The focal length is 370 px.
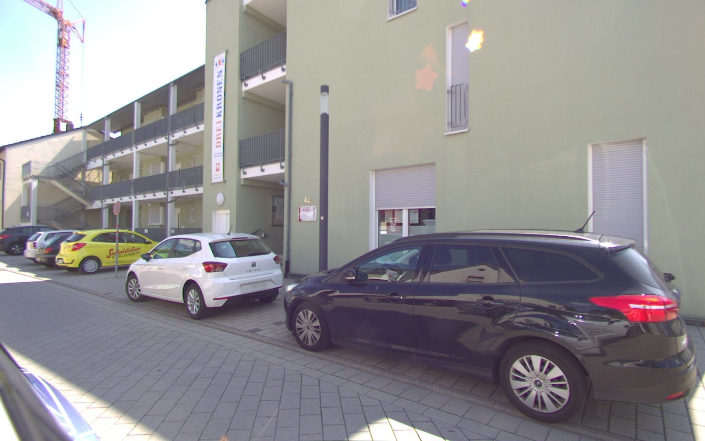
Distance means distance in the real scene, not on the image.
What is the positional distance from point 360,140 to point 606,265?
714 centimetres

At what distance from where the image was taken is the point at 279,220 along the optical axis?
1424cm

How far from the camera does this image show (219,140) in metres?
13.4

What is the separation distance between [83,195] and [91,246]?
20.9 m

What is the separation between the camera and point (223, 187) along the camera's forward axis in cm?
1332

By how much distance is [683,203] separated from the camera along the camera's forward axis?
5558 millimetres

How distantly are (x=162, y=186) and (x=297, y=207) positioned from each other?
43.5 ft

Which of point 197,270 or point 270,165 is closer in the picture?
point 197,270

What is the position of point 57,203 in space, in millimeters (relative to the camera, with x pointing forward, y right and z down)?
(28702, -22659, -1186)

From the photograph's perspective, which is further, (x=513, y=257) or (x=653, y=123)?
(x=653, y=123)

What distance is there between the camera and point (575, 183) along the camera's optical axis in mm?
6435

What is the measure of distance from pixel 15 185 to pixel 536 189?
1351 inches

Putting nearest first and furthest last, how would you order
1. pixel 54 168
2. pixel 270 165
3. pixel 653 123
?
pixel 653 123
pixel 270 165
pixel 54 168

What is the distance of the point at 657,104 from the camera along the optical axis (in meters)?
5.79

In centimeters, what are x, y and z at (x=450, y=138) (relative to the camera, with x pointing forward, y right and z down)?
(791, 224, -168)

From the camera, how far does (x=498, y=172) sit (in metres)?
7.24

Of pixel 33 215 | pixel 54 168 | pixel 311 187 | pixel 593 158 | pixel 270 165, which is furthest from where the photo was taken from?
pixel 54 168

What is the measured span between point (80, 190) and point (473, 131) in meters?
32.9

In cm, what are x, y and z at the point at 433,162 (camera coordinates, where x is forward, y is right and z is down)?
(813, 192, -123)

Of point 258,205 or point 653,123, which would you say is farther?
point 258,205

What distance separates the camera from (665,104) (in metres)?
5.69

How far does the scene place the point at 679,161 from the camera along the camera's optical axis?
5603mm

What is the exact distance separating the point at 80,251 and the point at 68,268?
158 centimetres
